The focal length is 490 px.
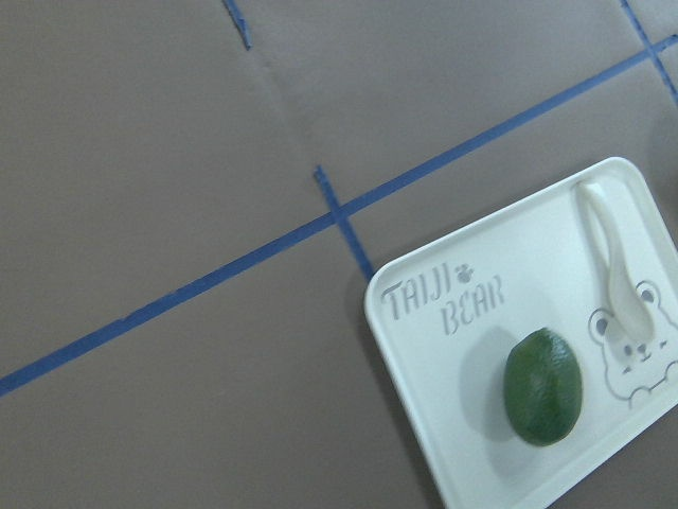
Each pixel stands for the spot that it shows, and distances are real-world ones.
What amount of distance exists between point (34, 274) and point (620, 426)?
47.6 centimetres

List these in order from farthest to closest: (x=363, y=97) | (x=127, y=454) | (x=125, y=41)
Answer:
(x=363, y=97) → (x=125, y=41) → (x=127, y=454)

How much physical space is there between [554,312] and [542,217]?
0.276ft

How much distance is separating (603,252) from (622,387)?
121 mm

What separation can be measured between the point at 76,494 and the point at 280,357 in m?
0.149

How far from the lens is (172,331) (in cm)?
33.4

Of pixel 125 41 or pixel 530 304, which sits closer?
pixel 125 41

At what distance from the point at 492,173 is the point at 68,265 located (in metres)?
0.340

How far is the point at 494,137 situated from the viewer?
1.447 ft

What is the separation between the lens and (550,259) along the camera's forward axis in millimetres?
436

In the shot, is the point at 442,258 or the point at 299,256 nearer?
the point at 299,256

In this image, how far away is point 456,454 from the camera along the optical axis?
1.240ft

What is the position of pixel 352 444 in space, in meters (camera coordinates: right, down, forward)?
(0.009, 0.136, 0.358)

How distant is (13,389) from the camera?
0.988 ft

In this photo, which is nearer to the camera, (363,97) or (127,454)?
(127,454)

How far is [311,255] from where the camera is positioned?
37.2 cm

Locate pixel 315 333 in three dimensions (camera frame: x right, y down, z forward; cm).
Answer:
(-1.8, 5.6, 36.3)

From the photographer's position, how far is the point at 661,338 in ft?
1.506

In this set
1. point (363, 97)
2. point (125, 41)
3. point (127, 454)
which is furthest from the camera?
point (363, 97)

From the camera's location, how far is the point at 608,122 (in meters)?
0.485

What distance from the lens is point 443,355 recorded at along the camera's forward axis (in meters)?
0.389

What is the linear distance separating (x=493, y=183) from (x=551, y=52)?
0.521ft

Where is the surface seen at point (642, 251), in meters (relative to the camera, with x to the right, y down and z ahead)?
(0.289, -0.005, 0.469)
